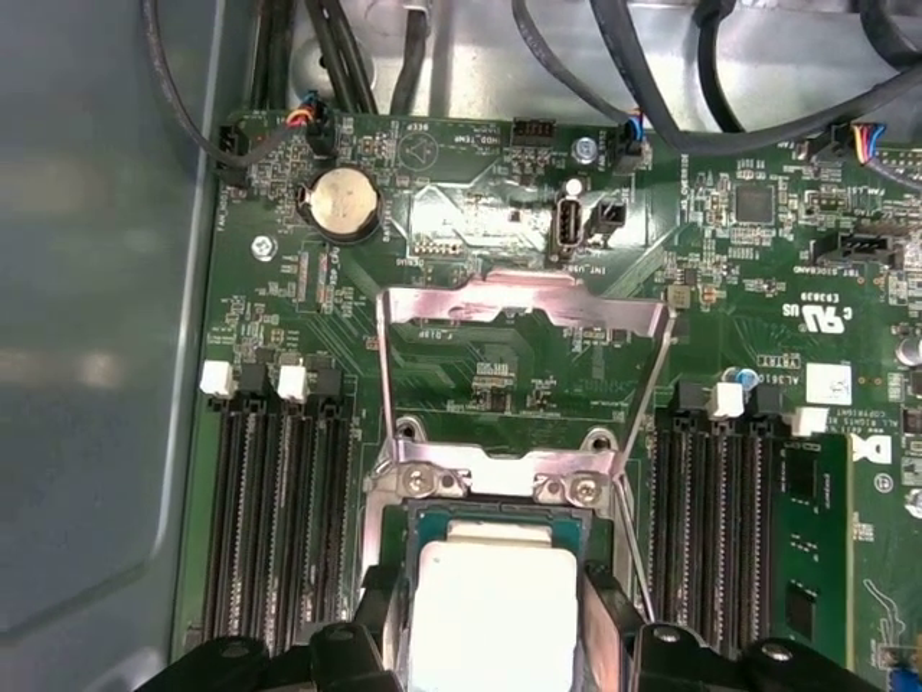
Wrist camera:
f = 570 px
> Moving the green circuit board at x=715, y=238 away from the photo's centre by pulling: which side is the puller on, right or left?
Right
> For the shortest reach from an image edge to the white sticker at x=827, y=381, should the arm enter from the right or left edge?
Right
